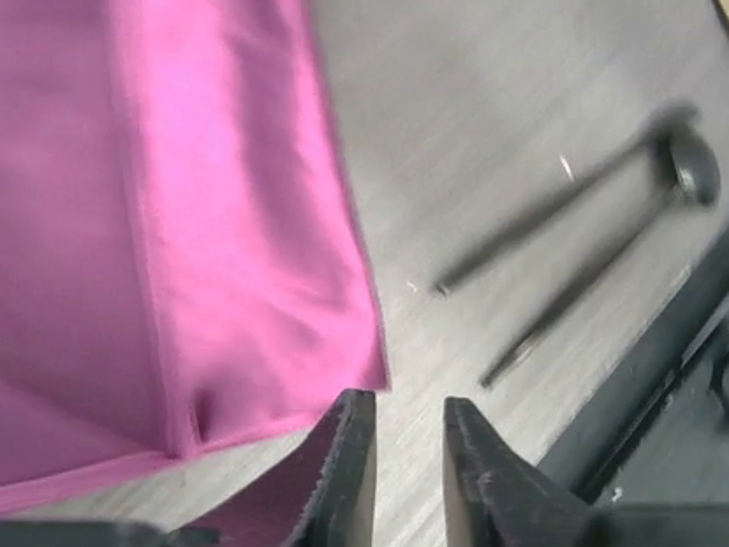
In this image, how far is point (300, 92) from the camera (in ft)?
0.963

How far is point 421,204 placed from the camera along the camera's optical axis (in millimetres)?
314

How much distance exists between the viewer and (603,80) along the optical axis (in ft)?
1.214

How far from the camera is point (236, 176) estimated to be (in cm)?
27.9

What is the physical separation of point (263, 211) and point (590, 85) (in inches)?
7.73

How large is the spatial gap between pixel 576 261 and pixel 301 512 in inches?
11.60

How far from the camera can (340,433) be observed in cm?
11.6

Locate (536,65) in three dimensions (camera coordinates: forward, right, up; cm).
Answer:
(35.1, 8.7, 10.5)

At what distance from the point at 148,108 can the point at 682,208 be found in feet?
0.949

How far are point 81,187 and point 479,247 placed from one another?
0.170 metres

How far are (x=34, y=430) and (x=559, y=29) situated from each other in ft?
0.998

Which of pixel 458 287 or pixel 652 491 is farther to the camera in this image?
pixel 652 491

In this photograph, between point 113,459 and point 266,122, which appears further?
point 266,122

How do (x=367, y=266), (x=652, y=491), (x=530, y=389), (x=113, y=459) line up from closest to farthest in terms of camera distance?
(x=113, y=459) → (x=367, y=266) → (x=530, y=389) → (x=652, y=491)

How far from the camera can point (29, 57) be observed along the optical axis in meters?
0.253

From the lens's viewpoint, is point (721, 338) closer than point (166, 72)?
No

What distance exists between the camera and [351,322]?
11.58 inches

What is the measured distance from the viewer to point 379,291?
301mm

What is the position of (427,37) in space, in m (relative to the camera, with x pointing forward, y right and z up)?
(0.324, 0.029, 0.108)

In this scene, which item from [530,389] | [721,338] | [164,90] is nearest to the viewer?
[164,90]

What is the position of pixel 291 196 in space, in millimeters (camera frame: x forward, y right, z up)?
(288, -29, 31)

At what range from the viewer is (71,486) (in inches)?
9.57

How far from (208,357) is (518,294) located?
5.93 inches
